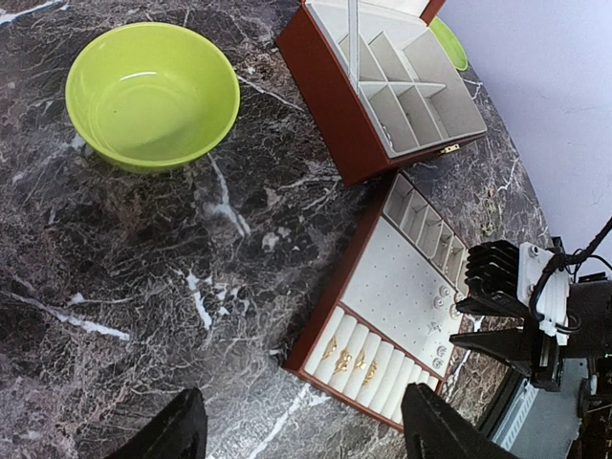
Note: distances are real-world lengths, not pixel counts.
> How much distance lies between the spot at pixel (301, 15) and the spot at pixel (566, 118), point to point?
around 63.1cm
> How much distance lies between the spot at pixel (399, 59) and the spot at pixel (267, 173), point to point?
around 23.0cm
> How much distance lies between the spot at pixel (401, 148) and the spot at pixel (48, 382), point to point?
around 36.2cm
